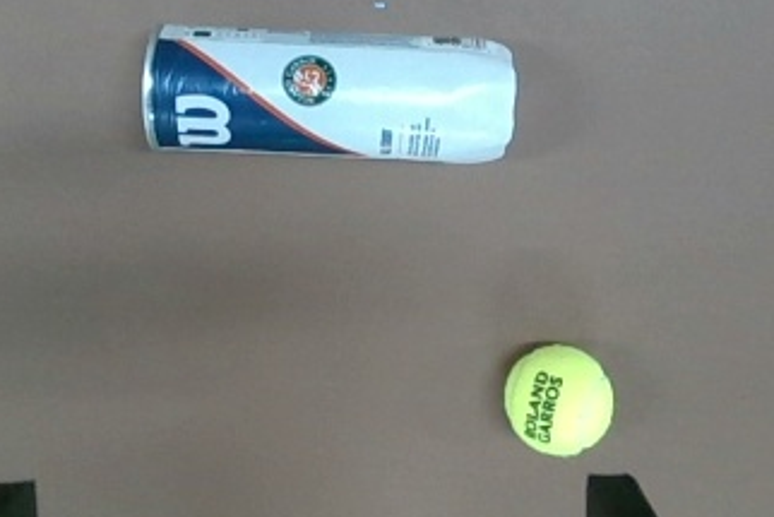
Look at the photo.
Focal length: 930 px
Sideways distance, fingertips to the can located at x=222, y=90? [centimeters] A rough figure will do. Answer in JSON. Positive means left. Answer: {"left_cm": 7}
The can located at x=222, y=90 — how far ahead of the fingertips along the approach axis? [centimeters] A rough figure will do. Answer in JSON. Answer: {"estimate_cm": 37}
